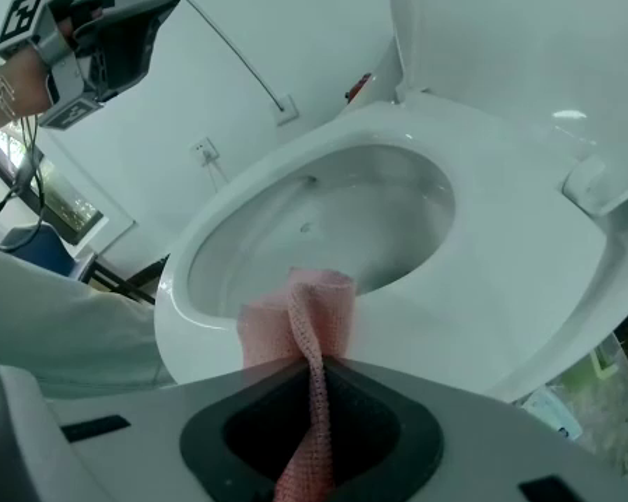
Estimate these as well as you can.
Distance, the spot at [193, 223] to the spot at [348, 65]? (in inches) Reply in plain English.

Straight-line distance, the spot at [193, 223] to the spot at [348, 65]: 30.0 inches.

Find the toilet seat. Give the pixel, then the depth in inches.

[484, 274], 4.0 inches

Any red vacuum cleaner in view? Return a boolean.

False

